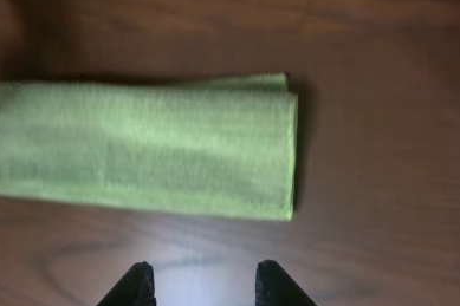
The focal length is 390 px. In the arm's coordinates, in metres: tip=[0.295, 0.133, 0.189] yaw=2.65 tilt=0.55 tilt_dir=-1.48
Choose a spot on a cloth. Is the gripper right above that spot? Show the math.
Cloth: at (177, 149)
Going straight down, the gripper lands at: (287, 203)
Offset right in the image ~ -0.087 m
Offset up in the image ~ 0.041 m
Image right, in the arm's axes = (cos(yaw), sin(yaw)) = (cos(2.65), sin(2.65)) = (-0.882, 0.472)
Image up, in the arm's axes = (-sin(yaw), cos(yaw)) = (-0.472, -0.882)
Move = offset right * image right + offset up * image up = -0.087 * (-0.882, 0.472) + 0.041 * (-0.472, -0.882) = (0.057, -0.077) m
Goal = tip + move = (0.295, 0.133) + (0.057, -0.077) = (0.352, 0.056) m
Distance to move = sqrt(0.057**2 + (-0.077)**2) = 0.096 m
Lined up (within 0.02 m)? 0.096 >= 0.02, so no
